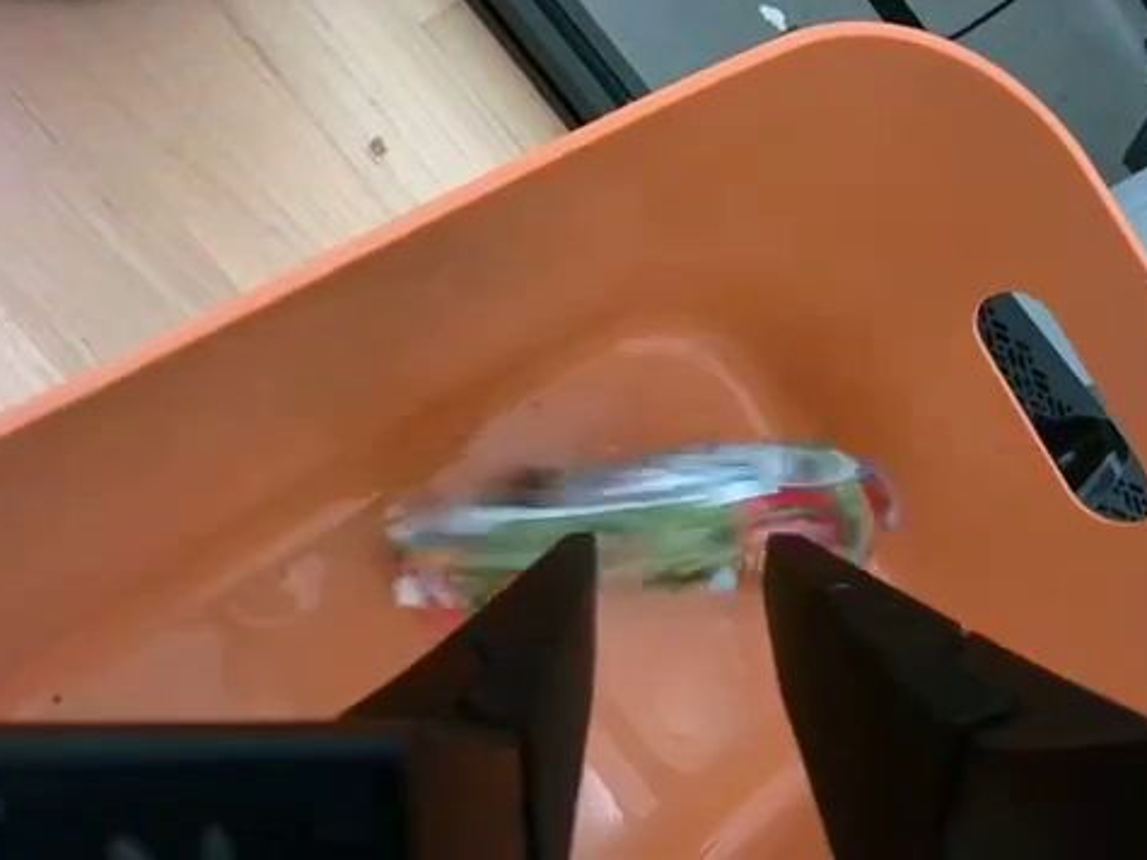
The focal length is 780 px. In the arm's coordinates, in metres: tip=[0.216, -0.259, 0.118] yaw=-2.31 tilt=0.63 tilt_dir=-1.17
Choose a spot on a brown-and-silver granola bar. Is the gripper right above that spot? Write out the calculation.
Brown-and-silver granola bar: pixel (641, 523)
Going straight down, the gripper lands at: (524, 579)
Offset right in the image ≈ 0.027 m
Offset up in the image ≈ 0.015 m
Image right, in the arm's axes = (cos(yaw), sin(yaw)) = (cos(-2.31), sin(-2.31)) = (-0.674, -0.739)
Image up, in the arm's axes = (-sin(yaw), cos(yaw)) = (0.739, -0.674)
Move = offset right * image right + offset up * image up = 0.027 * (-0.674, -0.739) + 0.015 * (0.739, -0.674) = (-0.007, -0.030) m
Target = tip + move = (0.216, -0.259) + (-0.007, -0.030) = (0.209, -0.289) m
Length of the move = sqrt((-0.007)^2 + (-0.030)^2) = 0.031 m
Lined up (within 0.02 m)? 0.031 >= 0.02, so no
